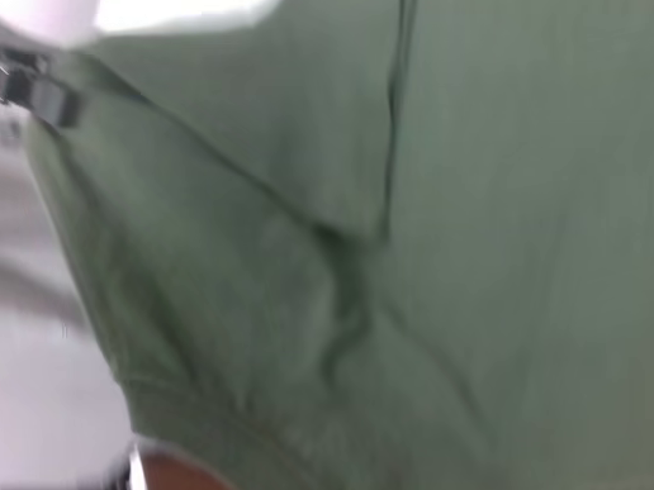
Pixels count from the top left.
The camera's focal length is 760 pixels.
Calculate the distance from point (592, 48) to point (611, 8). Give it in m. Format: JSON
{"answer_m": 0.016}
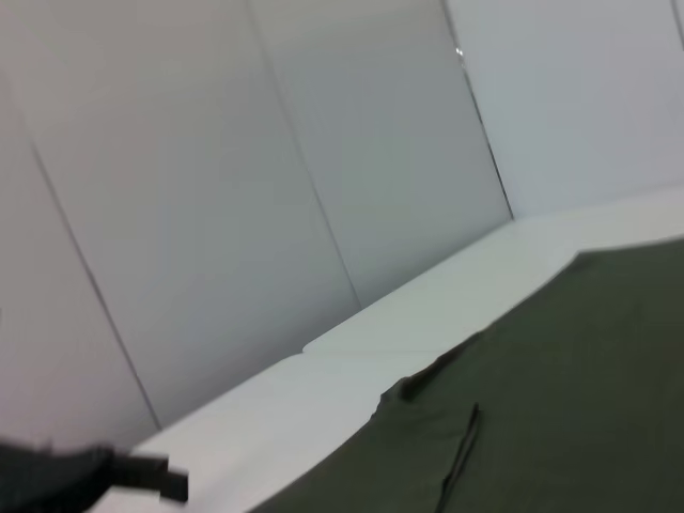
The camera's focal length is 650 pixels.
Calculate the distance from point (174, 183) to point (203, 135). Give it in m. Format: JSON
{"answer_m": 0.095}
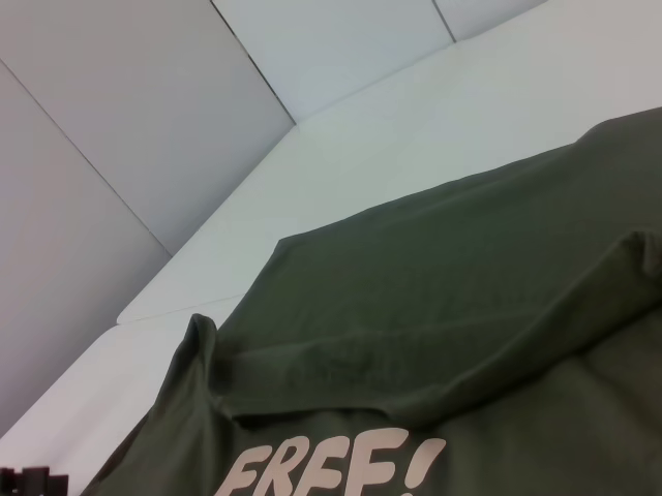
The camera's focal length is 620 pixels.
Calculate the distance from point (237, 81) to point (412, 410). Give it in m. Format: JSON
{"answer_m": 1.036}
